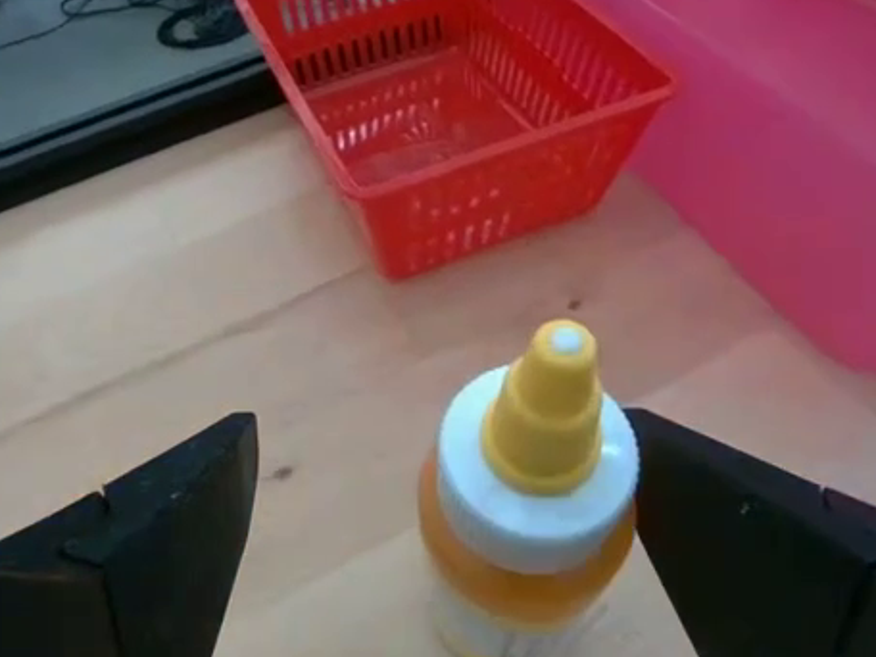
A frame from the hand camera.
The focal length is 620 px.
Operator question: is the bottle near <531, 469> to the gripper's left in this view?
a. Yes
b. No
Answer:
b
